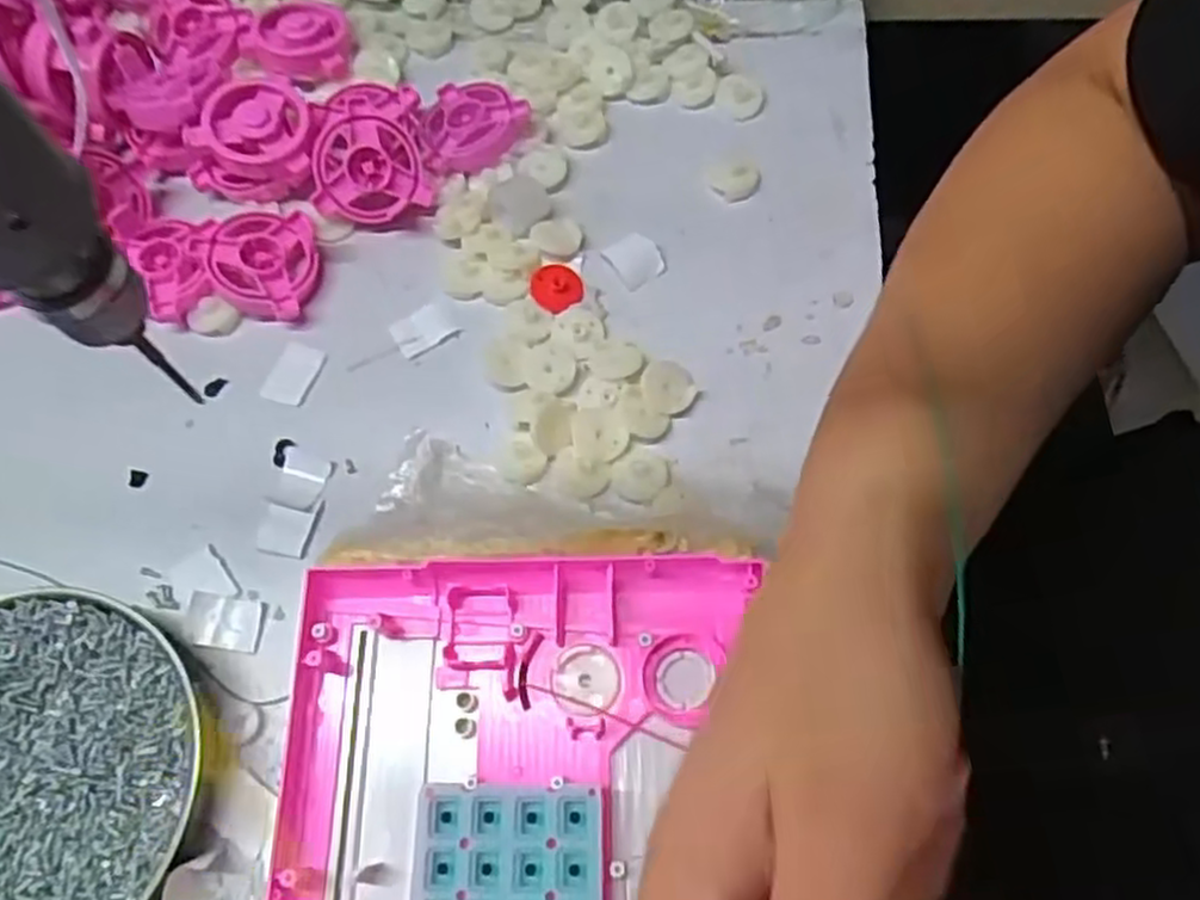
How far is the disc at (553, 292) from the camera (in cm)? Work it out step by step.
Endpoints: (529, 288), (584, 288)
Real size ≈ 2.5 cm
Size in pixels = 584 - 529 = 55 px
Focal length ≈ 880 px
Depth = focal length * real size / size in pixels = 880 * 2.5 / 55 = 40.0 cm
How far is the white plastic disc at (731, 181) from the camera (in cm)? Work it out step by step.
Endpoints: (707, 181), (760, 181)
Real size ≈ 2.6 cm
Size in pixels = 760 - 707 = 53 px
Depth = focal length * real size / size in pixels = 880 * 2.6 / 53 = 43.2 cm
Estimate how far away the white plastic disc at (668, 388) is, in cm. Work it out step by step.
Endpoints: (640, 388), (697, 388)
Real size ≈ 2.4 cm
Size in pixels = 697 - 640 = 57 px
Depth = focal length * real size / size in pixels = 880 * 2.4 / 57 = 37.1 cm
